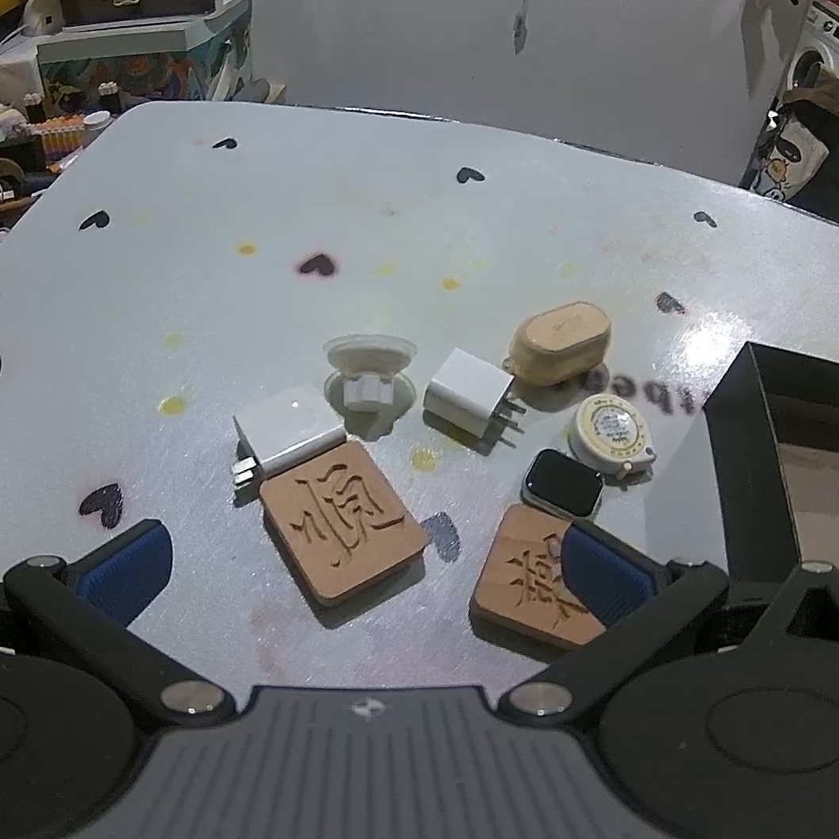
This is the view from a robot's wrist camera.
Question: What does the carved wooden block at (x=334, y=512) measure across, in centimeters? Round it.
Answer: 6 centimeters

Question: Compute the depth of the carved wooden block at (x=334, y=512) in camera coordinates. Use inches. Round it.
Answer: The carved wooden block at (x=334, y=512) sits about 12 inches away.

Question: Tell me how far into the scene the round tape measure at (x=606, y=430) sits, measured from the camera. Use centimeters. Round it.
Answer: Close to 34 centimeters.

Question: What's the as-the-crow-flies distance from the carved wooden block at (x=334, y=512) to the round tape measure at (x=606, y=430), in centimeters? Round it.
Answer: Around 17 centimeters, point to point.

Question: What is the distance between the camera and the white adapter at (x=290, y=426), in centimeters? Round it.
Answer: Close to 32 centimeters.

